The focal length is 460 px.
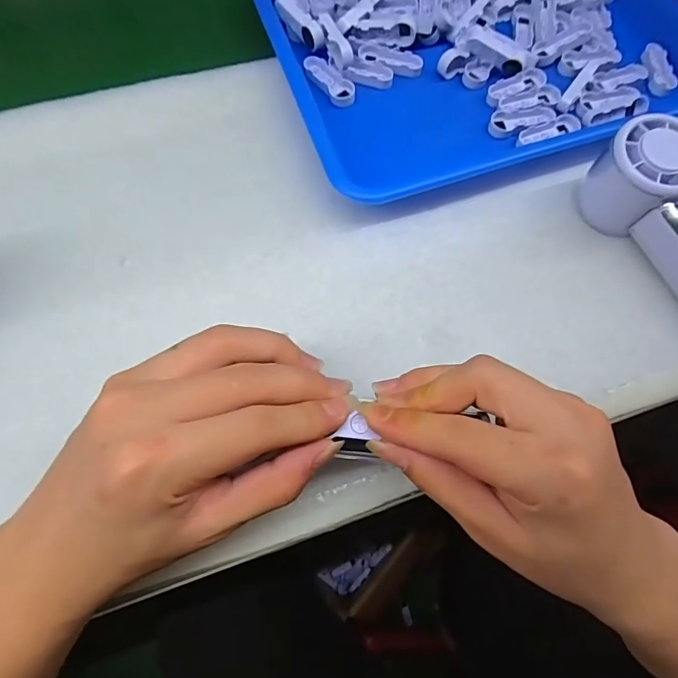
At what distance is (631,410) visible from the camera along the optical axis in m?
0.270

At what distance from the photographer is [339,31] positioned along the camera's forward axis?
1.124 feet

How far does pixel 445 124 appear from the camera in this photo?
349 millimetres

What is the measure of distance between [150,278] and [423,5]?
0.996ft

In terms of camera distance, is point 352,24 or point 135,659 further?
point 135,659

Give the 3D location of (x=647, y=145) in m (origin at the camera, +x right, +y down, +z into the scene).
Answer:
(0.190, -0.119, 0.269)

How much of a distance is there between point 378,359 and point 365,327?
0.022 m

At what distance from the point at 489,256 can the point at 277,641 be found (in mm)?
378

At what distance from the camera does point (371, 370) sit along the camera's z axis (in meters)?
0.277

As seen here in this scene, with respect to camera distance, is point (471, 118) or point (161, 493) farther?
point (471, 118)

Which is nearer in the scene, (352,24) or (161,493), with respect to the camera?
(161,493)

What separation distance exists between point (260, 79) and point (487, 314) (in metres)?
0.237

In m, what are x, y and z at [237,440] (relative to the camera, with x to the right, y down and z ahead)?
(-0.038, 0.039, 0.178)

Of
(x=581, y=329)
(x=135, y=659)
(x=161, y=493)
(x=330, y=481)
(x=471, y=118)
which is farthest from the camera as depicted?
(x=135, y=659)

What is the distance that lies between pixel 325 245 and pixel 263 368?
133 mm

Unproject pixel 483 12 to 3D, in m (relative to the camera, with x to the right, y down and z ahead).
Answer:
(0.120, -0.271, 0.369)

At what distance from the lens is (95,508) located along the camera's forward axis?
172mm

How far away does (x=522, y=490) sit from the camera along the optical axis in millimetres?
174

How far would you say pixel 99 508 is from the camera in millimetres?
171

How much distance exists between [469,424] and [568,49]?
1.126 feet

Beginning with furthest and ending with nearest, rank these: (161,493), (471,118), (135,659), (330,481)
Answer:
(135,659)
(471,118)
(330,481)
(161,493)

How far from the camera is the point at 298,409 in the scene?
19.5cm

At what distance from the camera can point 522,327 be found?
293 millimetres
